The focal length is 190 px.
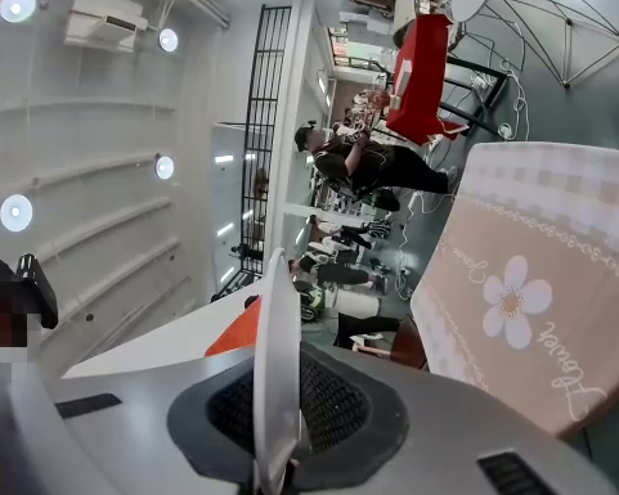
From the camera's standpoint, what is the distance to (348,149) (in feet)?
4.950

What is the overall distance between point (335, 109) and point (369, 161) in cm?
601.8

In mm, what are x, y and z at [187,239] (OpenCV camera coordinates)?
(-4337, -281, 6167)

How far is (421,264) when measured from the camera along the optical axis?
6.325 ft

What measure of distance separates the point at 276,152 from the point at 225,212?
12.451ft

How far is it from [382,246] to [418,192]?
141.5 cm

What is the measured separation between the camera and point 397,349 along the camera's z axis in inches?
46.22

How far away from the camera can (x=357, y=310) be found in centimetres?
286.0

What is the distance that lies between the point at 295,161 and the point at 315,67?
2.756 metres

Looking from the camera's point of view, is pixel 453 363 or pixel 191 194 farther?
pixel 191 194

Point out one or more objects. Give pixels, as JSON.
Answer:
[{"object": "table", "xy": [524, 311]}, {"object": "watermelon", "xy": [237, 332]}, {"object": "plate", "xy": [273, 350]}]

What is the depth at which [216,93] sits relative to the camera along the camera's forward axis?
161.40 inches

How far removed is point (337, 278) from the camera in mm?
2909

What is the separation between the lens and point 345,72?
5080 mm

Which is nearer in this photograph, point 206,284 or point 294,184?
point 294,184

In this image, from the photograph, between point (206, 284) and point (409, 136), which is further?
point (206, 284)

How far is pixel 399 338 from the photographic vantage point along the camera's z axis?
1.193 m

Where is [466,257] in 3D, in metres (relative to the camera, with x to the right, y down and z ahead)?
(0.430, 0.027, 0.460)
